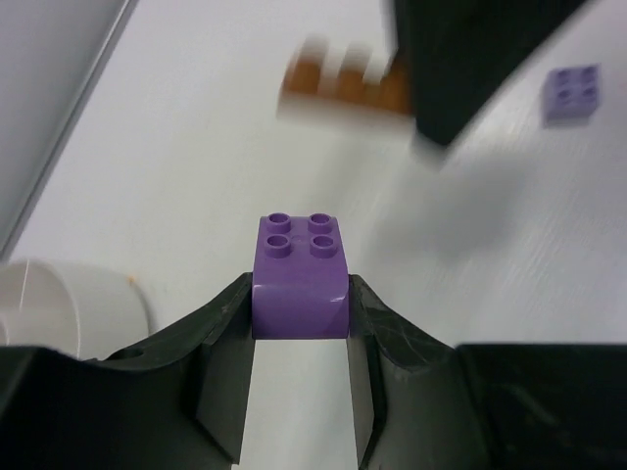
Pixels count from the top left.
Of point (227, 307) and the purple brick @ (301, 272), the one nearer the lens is point (227, 307).
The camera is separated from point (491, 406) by 31 mm.
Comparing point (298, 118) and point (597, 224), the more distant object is point (298, 118).
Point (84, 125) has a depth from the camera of 468 mm.
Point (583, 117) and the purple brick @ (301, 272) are 275 mm apart.
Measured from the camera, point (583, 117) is 283 mm away.
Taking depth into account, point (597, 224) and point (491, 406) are 303 mm apart.
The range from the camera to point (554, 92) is 283 mm.
